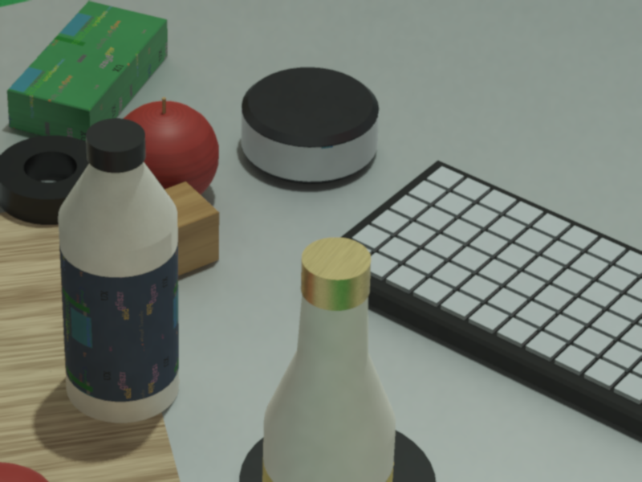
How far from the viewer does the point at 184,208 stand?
4.561ft

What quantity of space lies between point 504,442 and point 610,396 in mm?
64

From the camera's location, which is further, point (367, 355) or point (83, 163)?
point (83, 163)

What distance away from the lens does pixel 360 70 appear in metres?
1.576

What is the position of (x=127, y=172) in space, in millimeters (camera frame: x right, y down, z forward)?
(-98, -35, 1217)

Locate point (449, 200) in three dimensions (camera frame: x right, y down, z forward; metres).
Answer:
(0.077, -0.024, 1.435)

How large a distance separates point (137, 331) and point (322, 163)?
0.243 meters

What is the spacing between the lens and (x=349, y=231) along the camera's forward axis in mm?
1413

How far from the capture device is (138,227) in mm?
1224

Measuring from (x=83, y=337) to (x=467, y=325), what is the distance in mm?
222

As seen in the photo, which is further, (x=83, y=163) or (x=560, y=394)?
(x=83, y=163)

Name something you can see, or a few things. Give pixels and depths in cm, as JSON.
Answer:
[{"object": "can", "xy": [309, 125], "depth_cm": 146.2}]

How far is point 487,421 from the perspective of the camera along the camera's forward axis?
1304 mm

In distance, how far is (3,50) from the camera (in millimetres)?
1583

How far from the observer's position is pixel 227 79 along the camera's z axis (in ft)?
5.127

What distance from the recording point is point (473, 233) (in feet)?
4.627

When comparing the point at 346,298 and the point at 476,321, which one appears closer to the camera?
the point at 346,298

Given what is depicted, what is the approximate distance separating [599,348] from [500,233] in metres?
0.114
